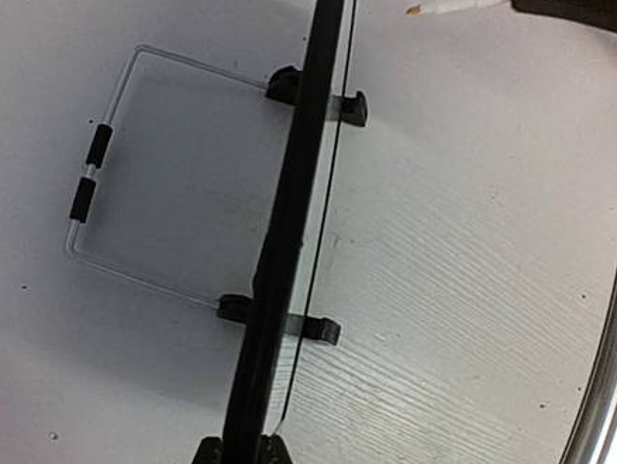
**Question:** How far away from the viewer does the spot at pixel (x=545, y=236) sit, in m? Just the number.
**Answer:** 0.367

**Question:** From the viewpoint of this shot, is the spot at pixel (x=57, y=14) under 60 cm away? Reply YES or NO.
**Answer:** YES

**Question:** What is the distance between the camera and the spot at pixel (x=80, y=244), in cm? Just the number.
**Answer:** 27.1

